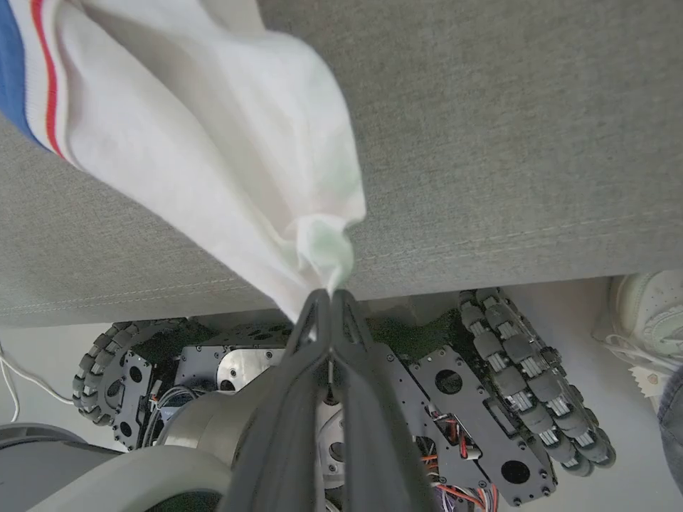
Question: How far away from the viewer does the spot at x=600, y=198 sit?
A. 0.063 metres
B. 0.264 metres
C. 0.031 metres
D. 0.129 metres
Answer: D. 0.129 metres

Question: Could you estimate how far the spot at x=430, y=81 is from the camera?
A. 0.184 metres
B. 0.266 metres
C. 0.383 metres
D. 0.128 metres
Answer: D. 0.128 metres

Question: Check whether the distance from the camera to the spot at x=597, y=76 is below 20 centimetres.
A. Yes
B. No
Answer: A. Yes

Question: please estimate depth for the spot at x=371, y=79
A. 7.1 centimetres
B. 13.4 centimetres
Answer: B. 13.4 centimetres

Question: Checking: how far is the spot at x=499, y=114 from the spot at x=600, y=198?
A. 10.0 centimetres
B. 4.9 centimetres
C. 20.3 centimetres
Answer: B. 4.9 centimetres

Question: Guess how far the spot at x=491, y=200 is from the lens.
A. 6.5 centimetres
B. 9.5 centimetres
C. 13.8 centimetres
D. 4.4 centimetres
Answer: C. 13.8 centimetres

